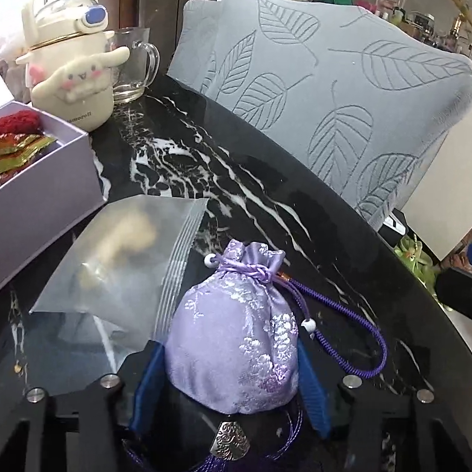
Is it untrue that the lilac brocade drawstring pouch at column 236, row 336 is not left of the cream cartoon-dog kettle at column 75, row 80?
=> no
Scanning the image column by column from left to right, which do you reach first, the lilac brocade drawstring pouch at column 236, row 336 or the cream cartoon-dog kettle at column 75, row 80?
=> the cream cartoon-dog kettle
